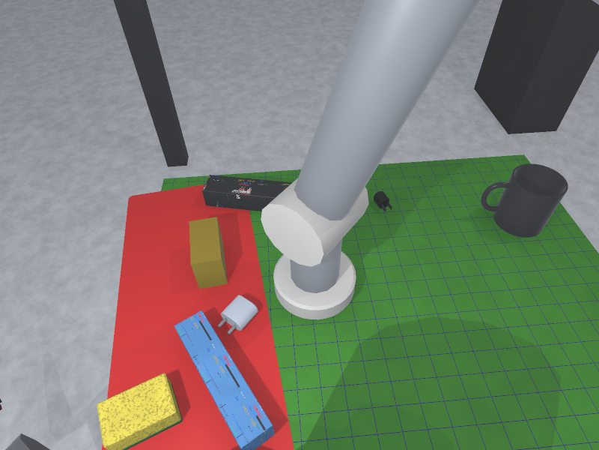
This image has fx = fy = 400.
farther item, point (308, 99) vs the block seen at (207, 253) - Point (308, 99)
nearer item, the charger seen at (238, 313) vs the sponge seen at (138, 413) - The sponge
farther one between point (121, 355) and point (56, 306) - Point (56, 306)
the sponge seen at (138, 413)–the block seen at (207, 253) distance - 234mm
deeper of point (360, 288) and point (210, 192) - Point (210, 192)
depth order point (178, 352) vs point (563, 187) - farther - Point (563, 187)
